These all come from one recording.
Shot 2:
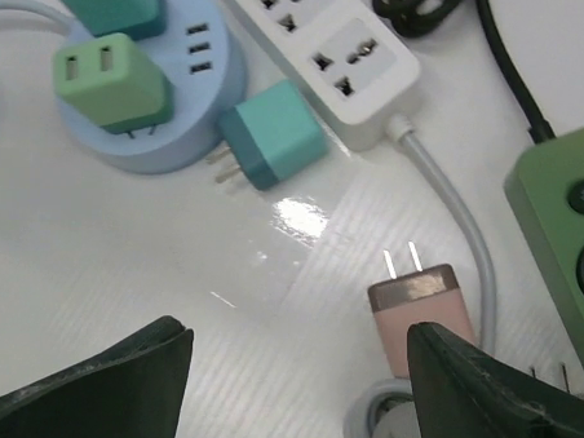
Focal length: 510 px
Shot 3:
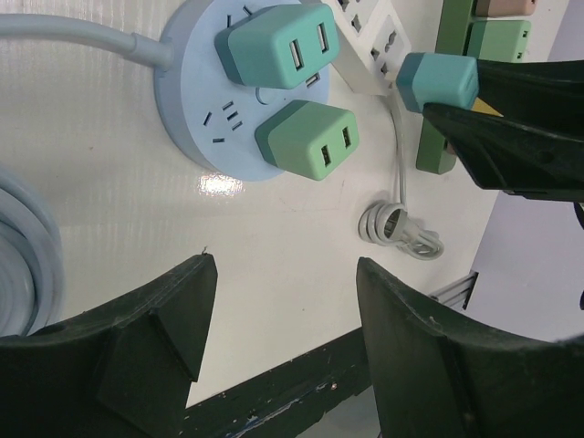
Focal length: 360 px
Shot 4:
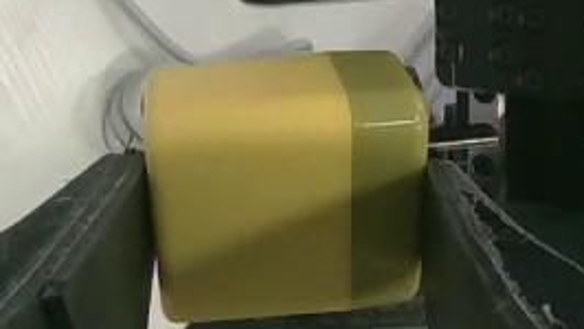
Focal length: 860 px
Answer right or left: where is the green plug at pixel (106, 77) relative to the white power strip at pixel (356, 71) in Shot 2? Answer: Left.
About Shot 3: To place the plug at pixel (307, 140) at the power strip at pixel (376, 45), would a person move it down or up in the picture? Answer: Up.
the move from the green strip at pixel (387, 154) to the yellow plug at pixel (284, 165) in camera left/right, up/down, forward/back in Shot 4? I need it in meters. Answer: 0.016 m left; 0.002 m down; 0.001 m back.
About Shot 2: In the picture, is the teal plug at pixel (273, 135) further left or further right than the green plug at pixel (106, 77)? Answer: Right.
